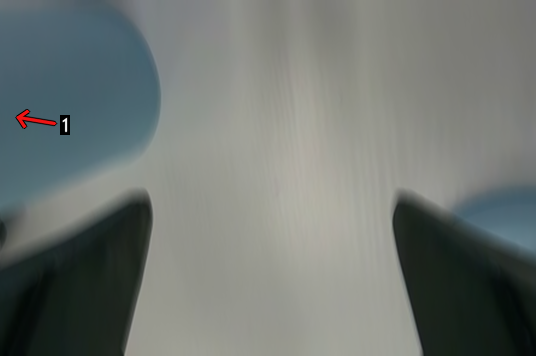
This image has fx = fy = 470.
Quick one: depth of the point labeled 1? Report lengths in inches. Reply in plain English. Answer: About 7.9 inches.
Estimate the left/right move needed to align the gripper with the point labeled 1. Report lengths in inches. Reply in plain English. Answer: Just about 4.3 inches to the left.
